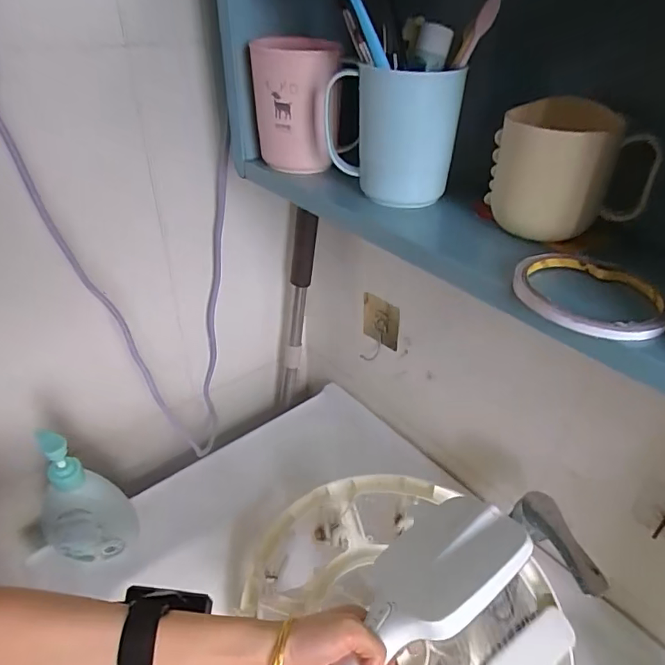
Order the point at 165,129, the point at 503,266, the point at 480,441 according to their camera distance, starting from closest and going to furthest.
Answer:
the point at 503,266
the point at 165,129
the point at 480,441

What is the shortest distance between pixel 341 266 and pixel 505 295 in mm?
379

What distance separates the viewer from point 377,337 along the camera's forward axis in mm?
712

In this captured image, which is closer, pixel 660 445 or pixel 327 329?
pixel 660 445

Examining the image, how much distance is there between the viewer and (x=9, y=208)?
49.0cm

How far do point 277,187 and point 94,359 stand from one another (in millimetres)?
307

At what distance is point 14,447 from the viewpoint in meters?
0.597

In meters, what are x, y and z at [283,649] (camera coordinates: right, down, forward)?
(-0.036, 0.235, 0.364)

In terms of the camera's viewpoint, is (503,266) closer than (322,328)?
Yes

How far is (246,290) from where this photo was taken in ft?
2.384

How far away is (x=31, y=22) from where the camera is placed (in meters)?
0.482

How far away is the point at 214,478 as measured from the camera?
0.722 m

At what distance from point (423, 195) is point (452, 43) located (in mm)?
109

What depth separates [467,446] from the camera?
2.083ft

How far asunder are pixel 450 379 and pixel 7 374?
509mm

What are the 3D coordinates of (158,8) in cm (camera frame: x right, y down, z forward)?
(-16.4, -30.7, 50.6)

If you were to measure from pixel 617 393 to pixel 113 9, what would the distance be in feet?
1.899

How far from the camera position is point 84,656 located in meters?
0.351

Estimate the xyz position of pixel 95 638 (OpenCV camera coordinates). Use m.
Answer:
(-0.169, 0.219, 0.355)

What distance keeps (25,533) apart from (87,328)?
29.9 cm

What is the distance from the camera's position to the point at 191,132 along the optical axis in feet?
1.897

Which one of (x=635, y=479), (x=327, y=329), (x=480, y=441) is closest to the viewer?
(x=635, y=479)

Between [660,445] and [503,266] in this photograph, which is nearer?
[503,266]
